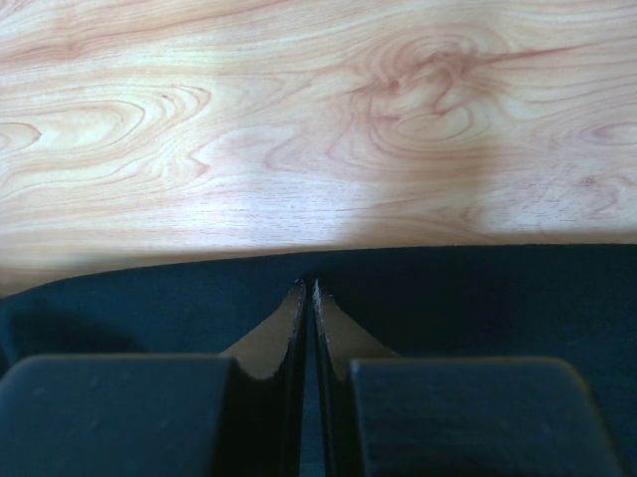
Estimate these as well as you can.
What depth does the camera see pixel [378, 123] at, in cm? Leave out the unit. 12.4
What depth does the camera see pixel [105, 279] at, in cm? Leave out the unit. 17.9
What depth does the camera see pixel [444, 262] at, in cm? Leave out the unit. 13.1
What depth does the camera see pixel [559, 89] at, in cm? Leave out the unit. 10.6
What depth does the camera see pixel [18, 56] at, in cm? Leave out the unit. 16.1
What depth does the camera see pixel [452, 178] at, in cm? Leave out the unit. 12.3
